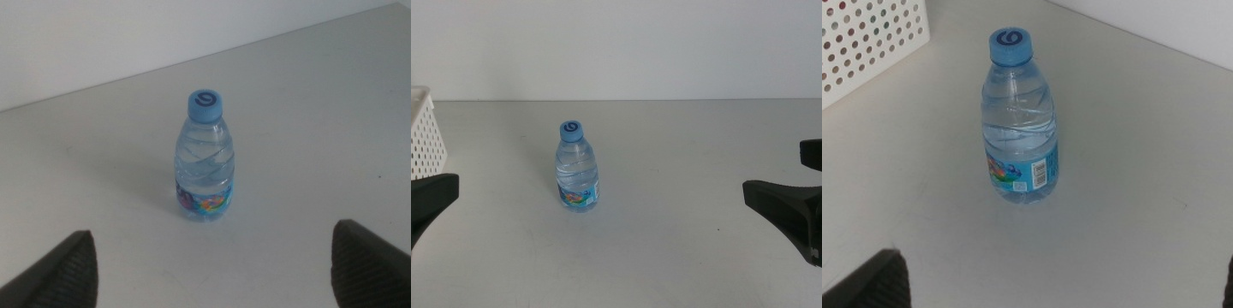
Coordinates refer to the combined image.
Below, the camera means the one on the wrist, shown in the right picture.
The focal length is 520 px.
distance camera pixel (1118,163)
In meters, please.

Around 0.513m

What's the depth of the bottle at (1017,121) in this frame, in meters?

Around 0.412m

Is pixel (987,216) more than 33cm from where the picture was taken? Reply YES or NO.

YES

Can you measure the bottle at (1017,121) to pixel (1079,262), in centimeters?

Around 12.8cm

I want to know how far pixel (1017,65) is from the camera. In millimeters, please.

Around 388mm

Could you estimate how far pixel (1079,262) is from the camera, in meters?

Around 0.434m

